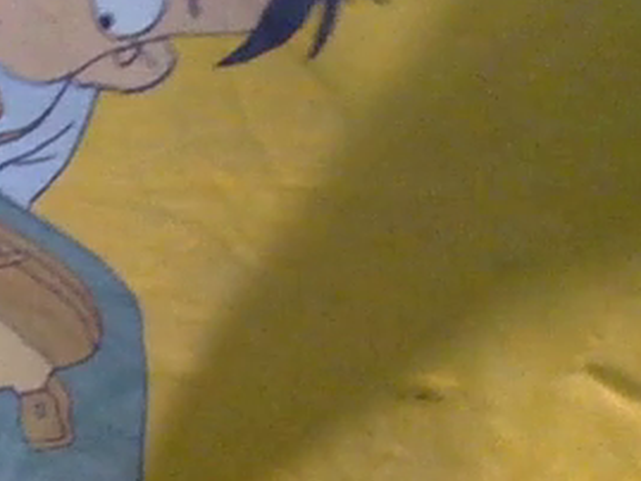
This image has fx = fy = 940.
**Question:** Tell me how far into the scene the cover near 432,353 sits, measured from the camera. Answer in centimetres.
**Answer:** 7.5

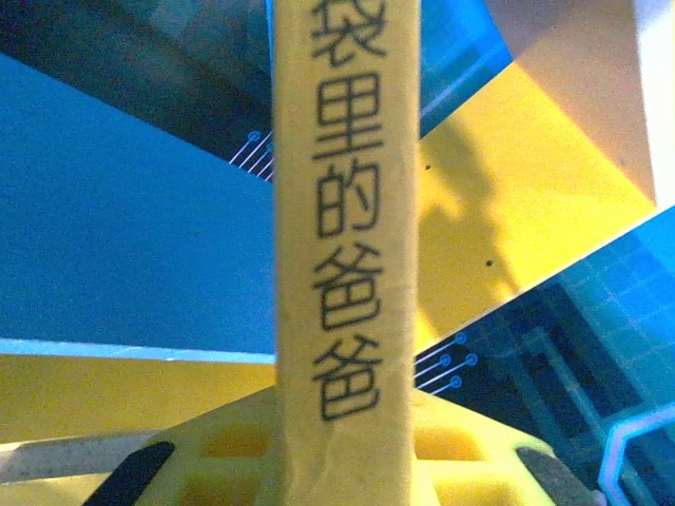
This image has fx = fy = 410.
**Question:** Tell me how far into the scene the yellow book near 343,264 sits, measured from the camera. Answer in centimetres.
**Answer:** 4.6

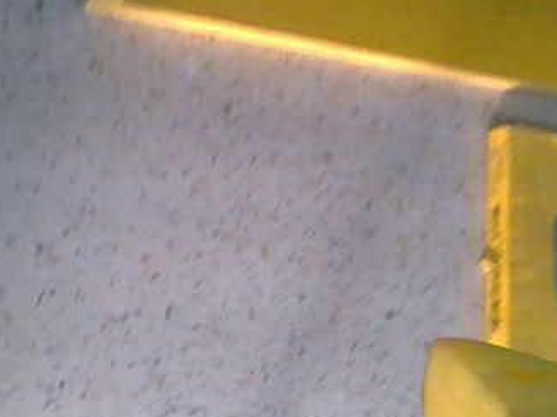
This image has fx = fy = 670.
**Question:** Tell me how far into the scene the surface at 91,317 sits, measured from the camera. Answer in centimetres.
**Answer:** 23.5

